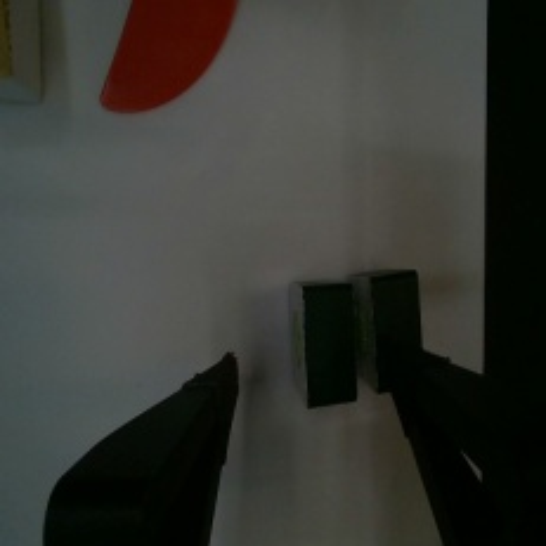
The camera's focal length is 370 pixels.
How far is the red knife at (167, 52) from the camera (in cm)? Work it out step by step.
Physical span ≈ 3.7 cm
Endpoints: (120, 37), (207, 66)
Apparent span = √((207 − 120)² + (66 − 37)²) = 92 px
Depth = focal length × physical span / apparent span = 370 × 3.7 / 92 = 14.9 cm
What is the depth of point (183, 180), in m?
0.166
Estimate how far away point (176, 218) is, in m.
0.167
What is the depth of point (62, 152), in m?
0.159
